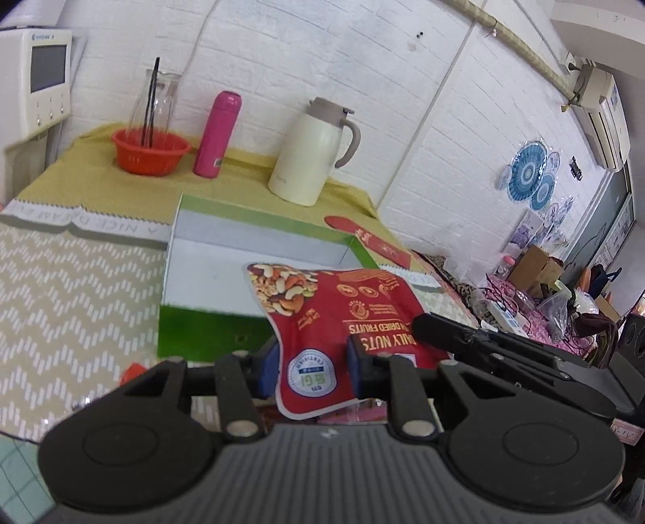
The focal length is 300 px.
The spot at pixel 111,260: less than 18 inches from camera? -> Yes
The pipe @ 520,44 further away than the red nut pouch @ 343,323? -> Yes
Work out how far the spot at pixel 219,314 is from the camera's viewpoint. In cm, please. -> Approx. 22.2 centimeters
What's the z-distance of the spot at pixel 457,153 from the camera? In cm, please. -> Approx. 93.3 centimeters
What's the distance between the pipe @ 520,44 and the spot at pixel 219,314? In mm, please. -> Approx. 1179 millimeters
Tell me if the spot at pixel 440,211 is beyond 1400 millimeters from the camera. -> No
